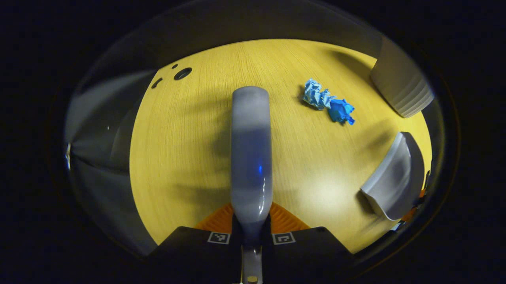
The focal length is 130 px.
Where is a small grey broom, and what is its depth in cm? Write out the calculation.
Position in the image: (251, 150)
Edge pixels: (231, 185), (272, 185)
Span in pixels = 272 - 231 = 41 px
True span ~ 3.7 cm
Distance from the camera = focal length * true span / span in pixels = 130 * 3.7 / 41 = 11.7 cm
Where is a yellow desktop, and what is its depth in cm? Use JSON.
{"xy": [189, 157], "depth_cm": 17.5}
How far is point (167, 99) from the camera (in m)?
0.211
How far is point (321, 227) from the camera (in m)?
0.067
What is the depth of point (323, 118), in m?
0.177
